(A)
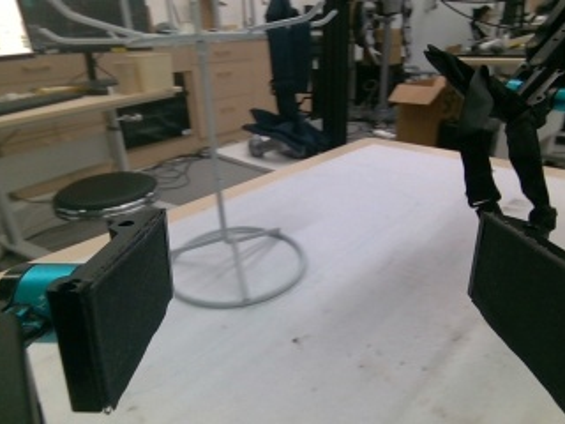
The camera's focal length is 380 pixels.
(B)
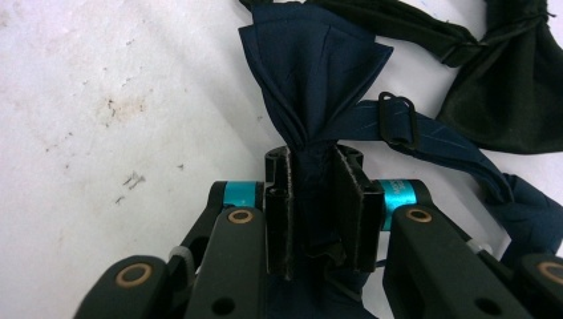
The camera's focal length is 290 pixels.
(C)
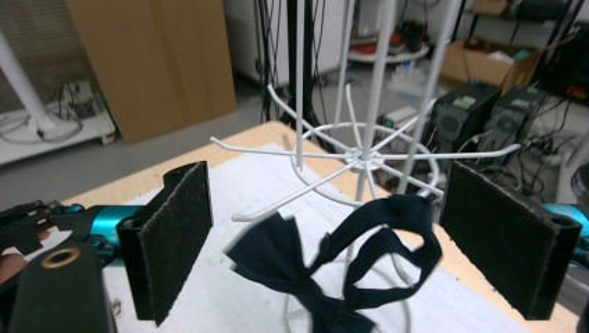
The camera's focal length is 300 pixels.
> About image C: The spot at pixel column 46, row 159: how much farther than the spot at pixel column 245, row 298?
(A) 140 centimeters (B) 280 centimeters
A
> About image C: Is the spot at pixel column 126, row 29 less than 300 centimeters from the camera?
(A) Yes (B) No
A
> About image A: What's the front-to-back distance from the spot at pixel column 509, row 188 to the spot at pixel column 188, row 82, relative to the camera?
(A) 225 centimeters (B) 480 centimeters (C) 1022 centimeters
A
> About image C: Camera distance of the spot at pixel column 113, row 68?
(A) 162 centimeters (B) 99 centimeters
A
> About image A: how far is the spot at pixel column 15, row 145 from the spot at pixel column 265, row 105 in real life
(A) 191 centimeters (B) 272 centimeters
A
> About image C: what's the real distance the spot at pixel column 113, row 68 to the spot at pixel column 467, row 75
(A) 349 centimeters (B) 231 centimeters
B
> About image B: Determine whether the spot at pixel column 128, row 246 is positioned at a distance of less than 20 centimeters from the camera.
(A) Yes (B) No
A
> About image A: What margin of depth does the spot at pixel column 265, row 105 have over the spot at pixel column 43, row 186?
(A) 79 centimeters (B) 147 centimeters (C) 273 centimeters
B
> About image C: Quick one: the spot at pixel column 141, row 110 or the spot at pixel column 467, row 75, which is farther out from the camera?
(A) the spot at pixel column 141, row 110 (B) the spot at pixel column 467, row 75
B
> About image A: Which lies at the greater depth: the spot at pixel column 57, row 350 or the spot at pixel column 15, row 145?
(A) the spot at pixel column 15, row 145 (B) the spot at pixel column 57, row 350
A
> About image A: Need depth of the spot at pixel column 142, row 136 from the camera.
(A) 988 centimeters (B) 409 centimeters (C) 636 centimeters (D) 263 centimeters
D
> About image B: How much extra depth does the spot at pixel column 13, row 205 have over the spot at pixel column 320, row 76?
4 centimeters
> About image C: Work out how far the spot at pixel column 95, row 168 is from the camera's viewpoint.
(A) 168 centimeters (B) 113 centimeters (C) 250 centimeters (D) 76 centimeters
A
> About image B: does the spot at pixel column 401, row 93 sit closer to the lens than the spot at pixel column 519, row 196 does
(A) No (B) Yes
A
